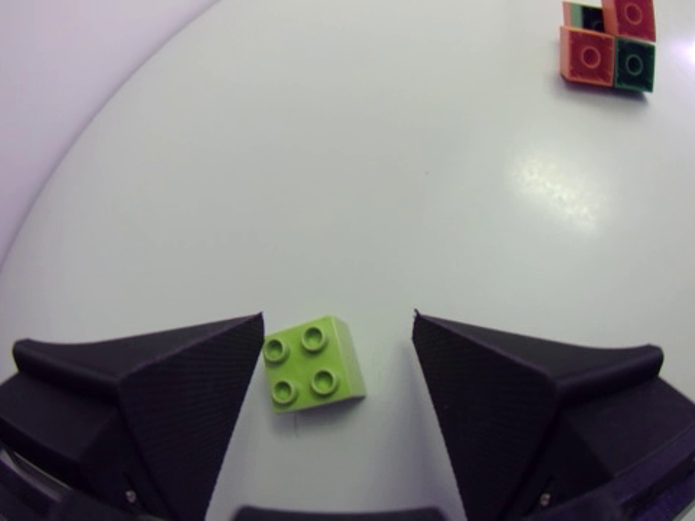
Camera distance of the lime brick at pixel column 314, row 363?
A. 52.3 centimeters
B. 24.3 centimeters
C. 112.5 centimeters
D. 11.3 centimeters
D
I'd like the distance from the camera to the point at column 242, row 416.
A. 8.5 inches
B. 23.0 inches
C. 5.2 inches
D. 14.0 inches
C
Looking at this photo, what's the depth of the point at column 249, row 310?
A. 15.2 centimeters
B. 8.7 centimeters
A
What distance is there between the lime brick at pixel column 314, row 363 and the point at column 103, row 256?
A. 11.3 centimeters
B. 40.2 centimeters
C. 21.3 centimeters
C
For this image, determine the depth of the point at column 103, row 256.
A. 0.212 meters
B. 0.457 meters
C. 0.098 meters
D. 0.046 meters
A
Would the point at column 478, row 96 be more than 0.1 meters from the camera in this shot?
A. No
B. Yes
B
